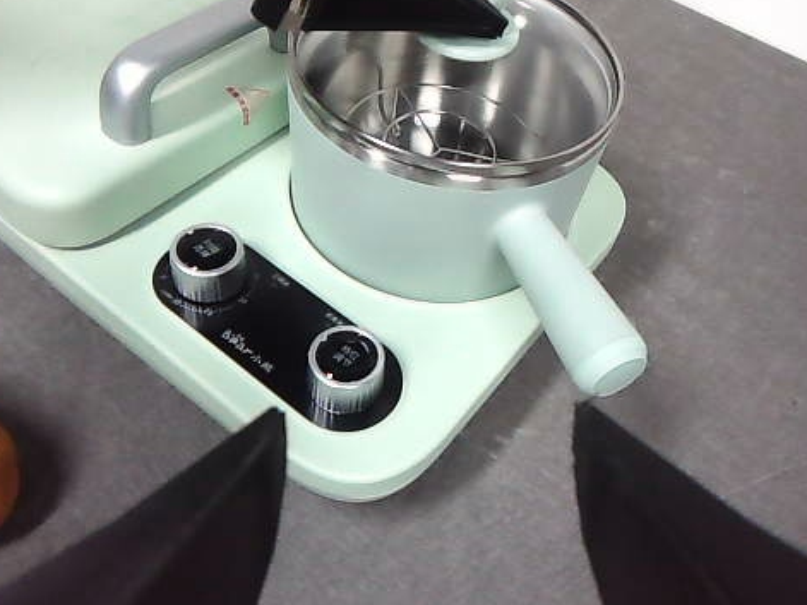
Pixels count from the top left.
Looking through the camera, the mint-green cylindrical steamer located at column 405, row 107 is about 399mm away.
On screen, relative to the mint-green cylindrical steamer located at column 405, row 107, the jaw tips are lower.
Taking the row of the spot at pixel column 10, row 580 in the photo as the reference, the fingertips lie above it.
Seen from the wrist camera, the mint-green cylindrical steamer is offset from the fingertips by 12mm left.
